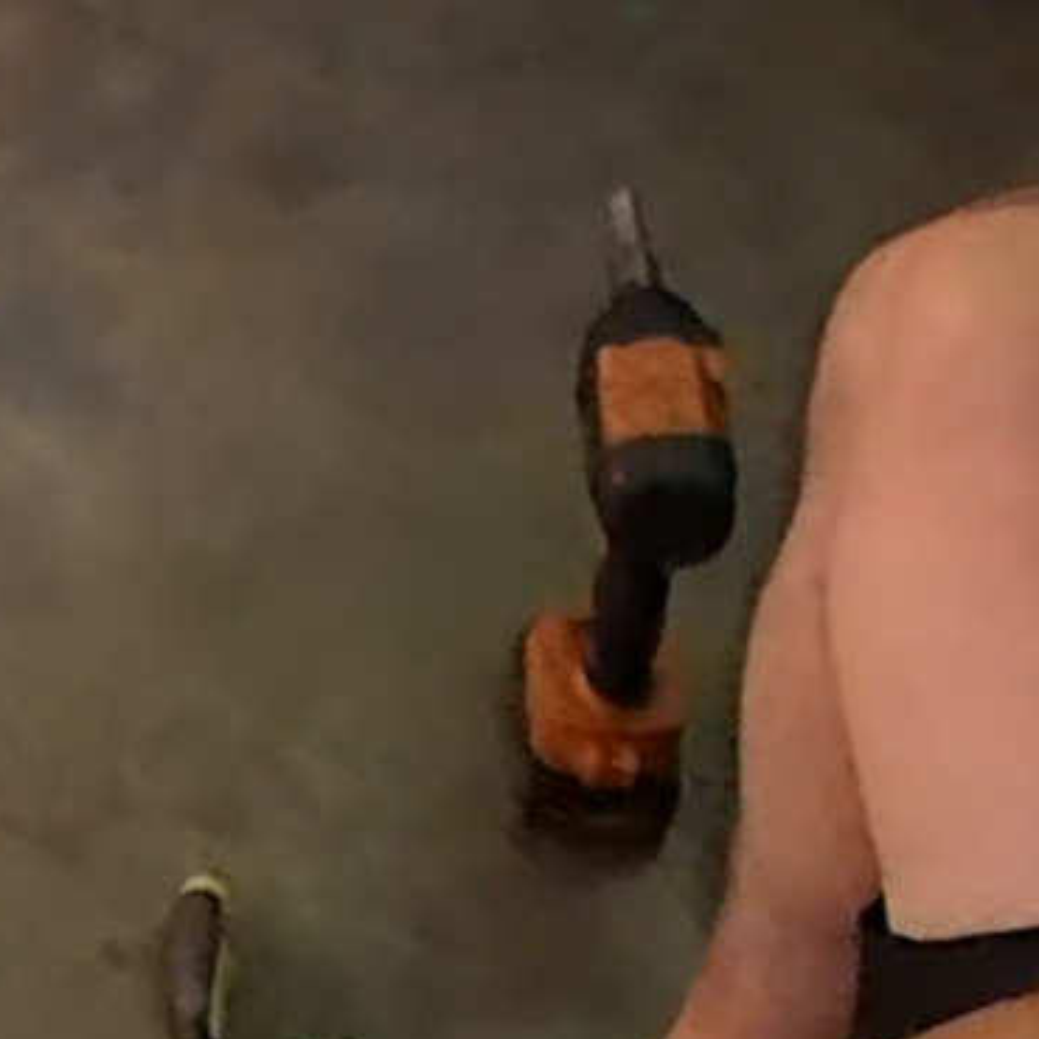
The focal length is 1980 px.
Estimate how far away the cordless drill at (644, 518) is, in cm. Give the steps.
Endpoints: (645, 222), (523, 818)
True size ≈ 29.1 cm
Apparent size = √((645 − 523)² + (818 − 222)²) = 608 px
Depth = focal length × true size / apparent size = 1980 × 29.1 / 608 = 94.8 cm
